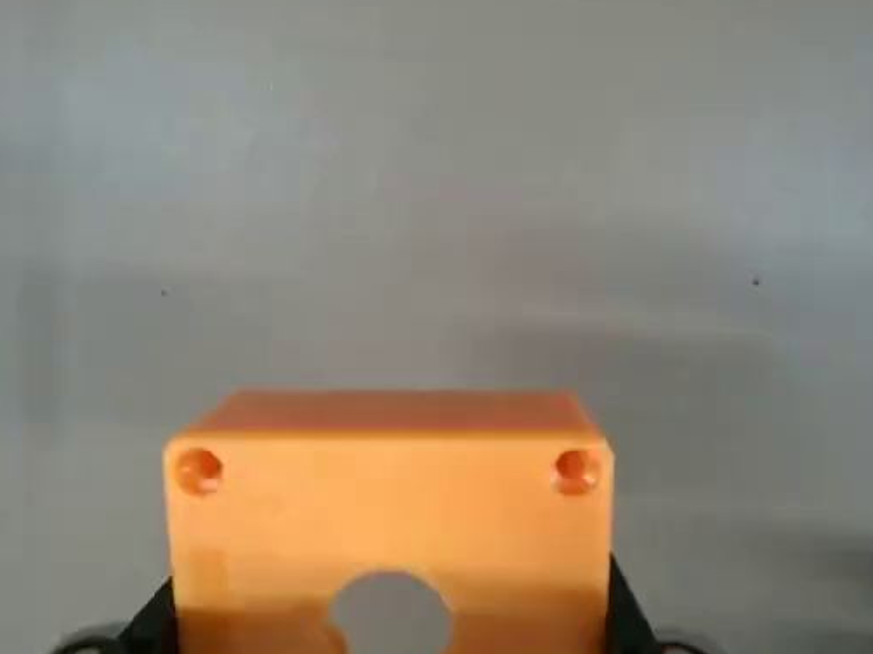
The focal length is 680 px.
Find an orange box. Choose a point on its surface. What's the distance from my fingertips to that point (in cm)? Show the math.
Where the fingertips would meet: pixel (406, 568), depth: about 15.6 cm
Orange box: pixel (302, 491), depth: about 11.5 cm
Forward = object depth - fingertip depth = 11.5 - 15.6 = -4.1 cm
Right of the fingertips: about -1.5 cm
Down from the fingertips: about -2.6 cm
Straight-line distance = sqrt(forward^2 + right^2 + down^2) = sqrt((-4.1)^2 + (-1.5)^2 + (-2.6)^2) = 5.1 cm
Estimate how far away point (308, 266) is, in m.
0.340
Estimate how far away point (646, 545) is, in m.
0.374
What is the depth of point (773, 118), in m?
0.327
